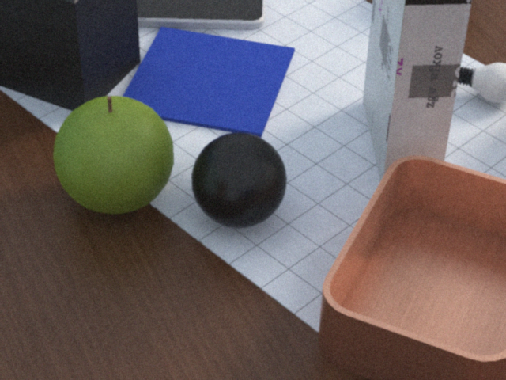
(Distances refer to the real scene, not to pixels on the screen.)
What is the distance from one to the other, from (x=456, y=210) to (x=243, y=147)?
0.137 m

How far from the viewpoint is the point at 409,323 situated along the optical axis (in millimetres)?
627

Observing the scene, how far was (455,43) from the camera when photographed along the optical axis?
642mm

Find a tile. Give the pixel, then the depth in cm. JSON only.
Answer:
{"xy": [211, 80], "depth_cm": 78.9}

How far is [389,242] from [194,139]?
0.153 metres

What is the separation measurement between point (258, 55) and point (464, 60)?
148mm

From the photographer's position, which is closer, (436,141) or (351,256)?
(351,256)

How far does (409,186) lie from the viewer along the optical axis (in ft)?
2.243

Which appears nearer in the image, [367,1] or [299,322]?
[299,322]

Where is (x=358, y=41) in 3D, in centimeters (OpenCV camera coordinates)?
(7.7, -10.9, 83.2)

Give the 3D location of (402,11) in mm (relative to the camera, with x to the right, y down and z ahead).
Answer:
(83, -99, 631)

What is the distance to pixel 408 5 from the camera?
2.044 feet

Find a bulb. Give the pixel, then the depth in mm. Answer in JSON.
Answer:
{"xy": [486, 81], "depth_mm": 765}

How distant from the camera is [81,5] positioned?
0.709 meters

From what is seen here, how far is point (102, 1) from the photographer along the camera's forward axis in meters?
0.731

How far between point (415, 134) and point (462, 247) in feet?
0.242

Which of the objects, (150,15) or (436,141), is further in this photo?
(150,15)

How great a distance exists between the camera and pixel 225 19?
83.6 centimetres

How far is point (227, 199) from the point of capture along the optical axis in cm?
64.9
